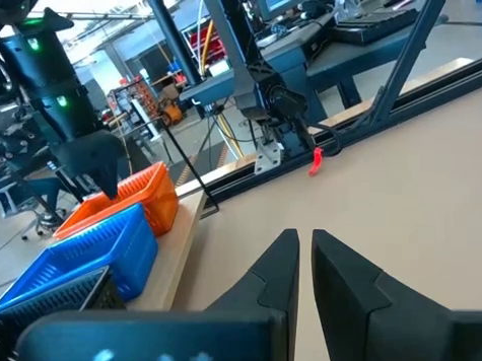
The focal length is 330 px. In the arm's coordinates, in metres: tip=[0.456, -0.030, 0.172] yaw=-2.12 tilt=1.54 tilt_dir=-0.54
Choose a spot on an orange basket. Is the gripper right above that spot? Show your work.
Orange basket: pixel (153, 193)
Spot straight below the gripper: below the picture
Offset right in the picture ≈ -0.211 m
Offset up in the picture ≈ 0.320 m
Picture right, in the arm's axes = (cos(yaw), sin(yaw)) = (cos(-2.12), sin(-2.12)) = (-0.522, -0.853)
Picture up, in the arm's axes = (-sin(yaw), cos(yaw)) = (0.853, -0.522)
Move = offset right × picture right + offset up × picture up = -0.211 × (-0.522, -0.853) + 0.320 × (0.853, -0.522) = (0.383, 0.013) m
Goal = tip + move = (0.456, -0.030) + (0.383, 0.013) = (0.839, -0.017) m
Distance to move = √(0.383² + 0.013²) = 0.383 m
Lined up (within 0.02 m)? 0.383 ≥ 0.02, so no
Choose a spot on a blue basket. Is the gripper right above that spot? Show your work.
Blue basket: pixel (131, 257)
Spot straight below the gripper: below the picture
Offset right in the picture ≈ -0.218 m
Offset up in the picture ≈ 0.214 m
Picture right, in the arm's axes = (cos(yaw), sin(yaw)) = (cos(-2.12), sin(-2.12)) = (-0.522, -0.853)
Picture up, in the arm's axes = (-sin(yaw), cos(yaw)) = (0.853, -0.522)
Move = offset right × picture right + offset up × picture up = -0.218 × (-0.522, -0.853) + 0.214 × (0.853, -0.522) = (0.296, 0.074) m
Goal = tip + move = (0.456, -0.030) + (0.296, 0.074) = (0.752, 0.044) m
Distance to move = √(0.296² + 0.074²) = 0.305 m
Lined up (within 0.02 m)? 0.305 ≥ 0.02, so no
